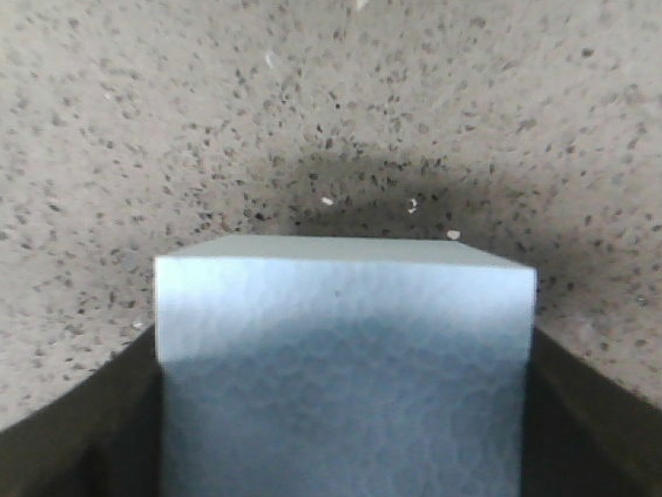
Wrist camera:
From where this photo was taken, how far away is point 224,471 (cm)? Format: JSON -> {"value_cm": 9.4}
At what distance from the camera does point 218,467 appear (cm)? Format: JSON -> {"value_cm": 9.4}
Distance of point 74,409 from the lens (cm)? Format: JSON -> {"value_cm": 8.0}
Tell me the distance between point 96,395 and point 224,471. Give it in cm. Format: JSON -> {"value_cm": 2.4}
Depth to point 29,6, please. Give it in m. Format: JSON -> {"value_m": 0.161}
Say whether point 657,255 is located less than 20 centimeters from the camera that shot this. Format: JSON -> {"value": true}
